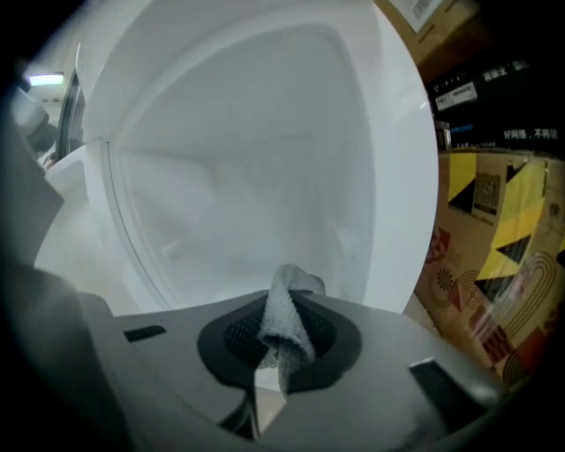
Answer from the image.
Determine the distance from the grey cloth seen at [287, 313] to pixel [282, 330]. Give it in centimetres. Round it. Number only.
1
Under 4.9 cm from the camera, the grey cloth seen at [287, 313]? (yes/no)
no
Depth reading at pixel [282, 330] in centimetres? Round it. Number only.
7
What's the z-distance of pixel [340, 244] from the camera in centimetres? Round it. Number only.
24
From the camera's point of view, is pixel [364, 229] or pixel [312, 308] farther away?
pixel [364, 229]
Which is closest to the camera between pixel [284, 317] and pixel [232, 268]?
pixel [284, 317]
